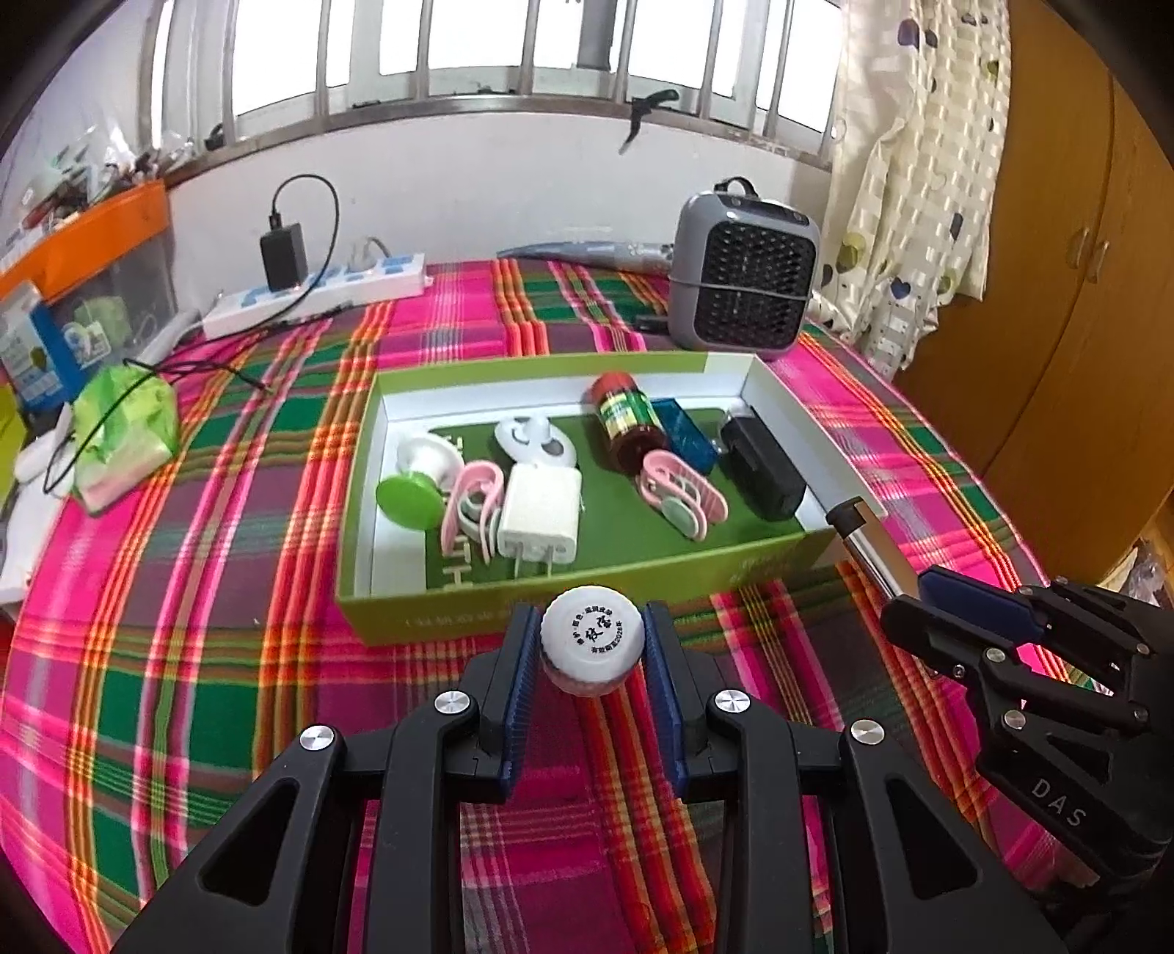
From the image, the width of the white charger seen at (544, 498) is estimated at 3.2 cm.
From the viewpoint of this photo, the grey fan heater is 27.4 cm away.
